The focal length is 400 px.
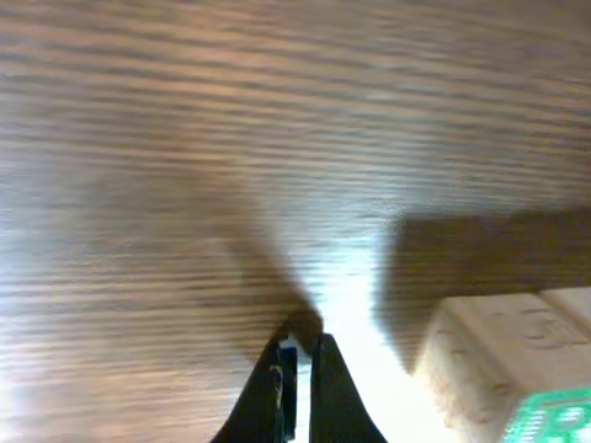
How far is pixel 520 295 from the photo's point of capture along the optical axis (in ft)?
0.34

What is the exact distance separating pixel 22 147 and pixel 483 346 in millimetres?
97

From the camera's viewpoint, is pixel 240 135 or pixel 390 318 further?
pixel 390 318

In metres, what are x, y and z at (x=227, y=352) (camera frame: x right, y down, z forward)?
(-0.016, 0.031, 0.093)

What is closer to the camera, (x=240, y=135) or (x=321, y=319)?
(x=240, y=135)

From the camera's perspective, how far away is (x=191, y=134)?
0.229 feet

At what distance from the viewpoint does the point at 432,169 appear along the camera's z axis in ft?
0.28

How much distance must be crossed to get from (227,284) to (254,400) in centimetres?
2.6

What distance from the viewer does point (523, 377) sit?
0.260 feet

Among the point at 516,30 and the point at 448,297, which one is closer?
the point at 516,30

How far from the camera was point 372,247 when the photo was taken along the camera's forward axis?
8.9 cm

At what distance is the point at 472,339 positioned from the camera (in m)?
0.09

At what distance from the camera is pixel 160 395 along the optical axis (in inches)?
3.70

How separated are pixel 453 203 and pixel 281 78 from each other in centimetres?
4.7

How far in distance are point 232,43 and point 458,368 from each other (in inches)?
3.24

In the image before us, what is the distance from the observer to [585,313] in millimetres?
101

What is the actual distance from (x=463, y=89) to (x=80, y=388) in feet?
0.34

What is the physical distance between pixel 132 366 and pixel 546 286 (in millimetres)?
107

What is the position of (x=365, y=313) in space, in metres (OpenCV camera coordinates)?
(0.017, 0.022, 0.097)

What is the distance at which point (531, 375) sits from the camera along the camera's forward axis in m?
0.08

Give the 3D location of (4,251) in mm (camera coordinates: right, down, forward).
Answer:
(-53, 5, 71)
